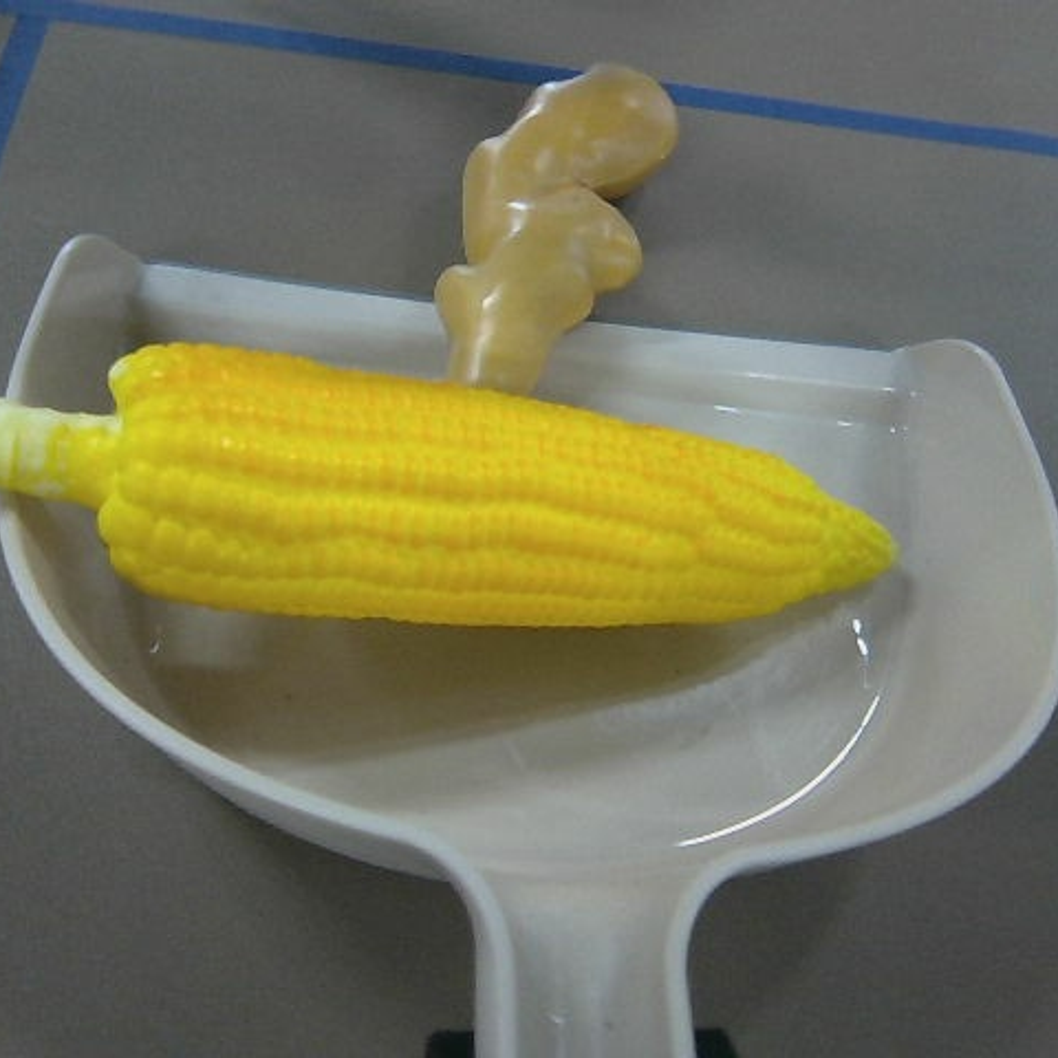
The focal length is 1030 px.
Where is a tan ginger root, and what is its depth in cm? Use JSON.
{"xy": [549, 243], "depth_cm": 26.4}
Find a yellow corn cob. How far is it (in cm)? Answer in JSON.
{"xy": [274, 483], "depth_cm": 18.0}
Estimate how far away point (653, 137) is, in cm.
29.6
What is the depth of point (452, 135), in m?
0.319
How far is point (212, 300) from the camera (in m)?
0.270
